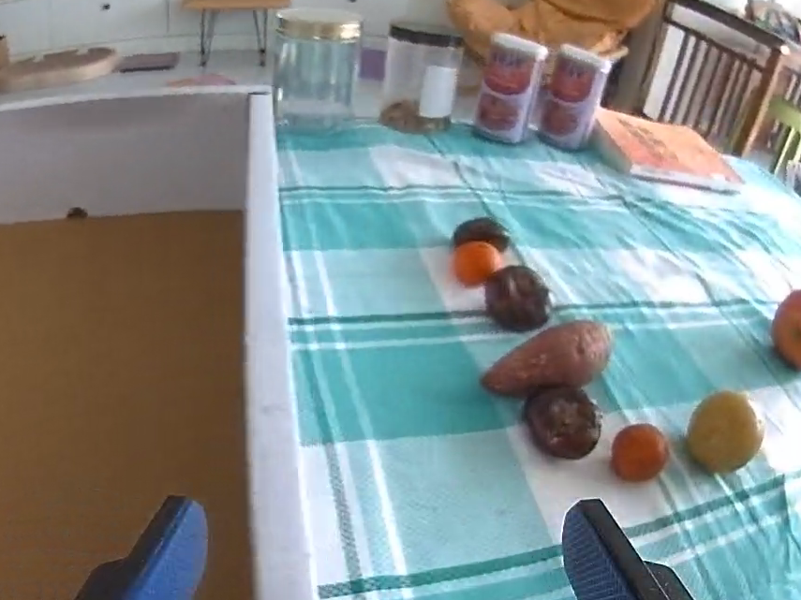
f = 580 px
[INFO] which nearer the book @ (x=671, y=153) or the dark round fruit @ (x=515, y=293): dark round fruit
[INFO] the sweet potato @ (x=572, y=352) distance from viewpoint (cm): 32.1
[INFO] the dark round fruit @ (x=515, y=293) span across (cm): 4.3
